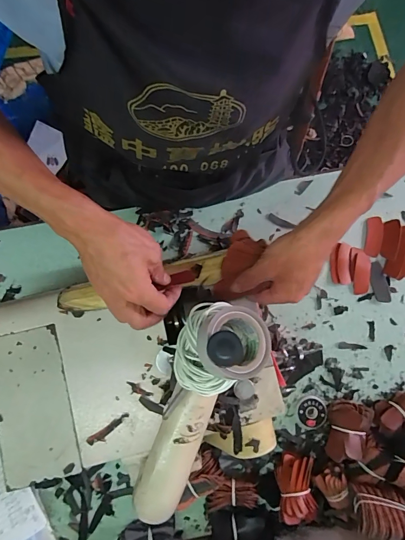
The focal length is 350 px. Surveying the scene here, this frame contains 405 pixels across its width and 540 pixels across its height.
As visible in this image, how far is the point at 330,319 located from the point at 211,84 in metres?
0.44

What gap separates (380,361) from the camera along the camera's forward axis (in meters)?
0.57

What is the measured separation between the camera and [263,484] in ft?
1.79

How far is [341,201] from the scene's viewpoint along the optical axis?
13.91 inches

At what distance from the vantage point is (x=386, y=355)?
575 mm

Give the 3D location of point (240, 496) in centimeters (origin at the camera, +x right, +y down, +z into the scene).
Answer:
(5.6, 33.5, 51.3)

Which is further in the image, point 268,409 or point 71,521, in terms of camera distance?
point 71,521

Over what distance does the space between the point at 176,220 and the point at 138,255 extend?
26.1 cm

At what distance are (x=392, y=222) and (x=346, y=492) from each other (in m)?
0.43

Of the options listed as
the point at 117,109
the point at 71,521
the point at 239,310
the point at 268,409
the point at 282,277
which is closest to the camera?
the point at 239,310

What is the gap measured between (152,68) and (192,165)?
15.4cm

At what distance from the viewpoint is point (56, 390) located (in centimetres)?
41.8

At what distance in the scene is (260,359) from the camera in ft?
0.79

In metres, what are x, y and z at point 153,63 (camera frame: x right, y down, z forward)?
(-0.035, -0.147, 0.246)

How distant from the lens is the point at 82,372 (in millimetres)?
424

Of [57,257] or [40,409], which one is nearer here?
[40,409]

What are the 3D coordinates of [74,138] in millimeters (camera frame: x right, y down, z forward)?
(-162, -167, 441)

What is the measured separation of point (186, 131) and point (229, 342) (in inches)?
8.35

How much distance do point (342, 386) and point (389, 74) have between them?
4.536 feet

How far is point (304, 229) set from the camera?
1.192 ft

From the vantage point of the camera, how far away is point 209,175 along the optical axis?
42.9 centimetres

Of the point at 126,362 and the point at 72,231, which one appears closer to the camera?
the point at 72,231

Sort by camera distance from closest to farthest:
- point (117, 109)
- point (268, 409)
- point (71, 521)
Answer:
point (117, 109)
point (268, 409)
point (71, 521)
